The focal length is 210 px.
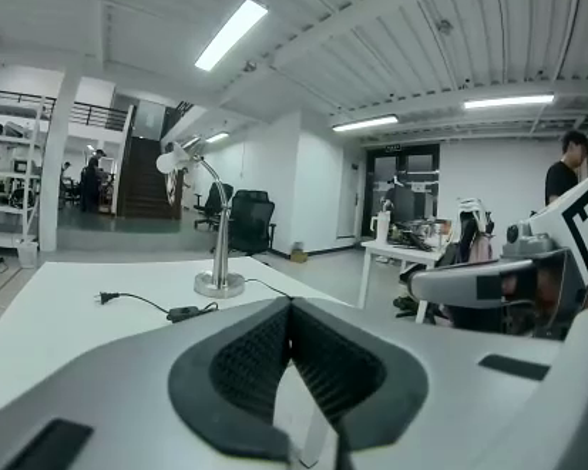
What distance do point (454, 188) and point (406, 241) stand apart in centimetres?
320.5

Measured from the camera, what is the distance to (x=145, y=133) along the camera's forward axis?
4.40m

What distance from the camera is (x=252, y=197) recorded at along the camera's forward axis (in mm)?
3308

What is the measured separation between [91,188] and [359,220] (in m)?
6.13

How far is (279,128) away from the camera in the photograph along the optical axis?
3872mm

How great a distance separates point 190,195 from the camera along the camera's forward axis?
5.18 meters

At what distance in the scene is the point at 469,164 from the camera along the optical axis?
3502mm

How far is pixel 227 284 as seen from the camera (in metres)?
0.63

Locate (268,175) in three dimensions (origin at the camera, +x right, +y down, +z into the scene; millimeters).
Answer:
(-513, -1174, 4141)

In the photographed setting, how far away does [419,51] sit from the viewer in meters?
1.73

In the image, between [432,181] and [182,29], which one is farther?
[432,181]

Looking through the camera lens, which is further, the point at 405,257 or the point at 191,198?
the point at 191,198

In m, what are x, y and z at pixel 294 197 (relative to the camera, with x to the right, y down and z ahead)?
(0.002, -0.662, 3.734)

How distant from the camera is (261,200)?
319.4 cm

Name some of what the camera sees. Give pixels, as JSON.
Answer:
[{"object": "black cord", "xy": [110, 298]}, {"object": "lamp", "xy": [218, 247]}]

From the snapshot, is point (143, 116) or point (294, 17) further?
point (143, 116)

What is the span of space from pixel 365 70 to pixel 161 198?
5.12m

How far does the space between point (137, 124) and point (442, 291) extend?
6.37 meters
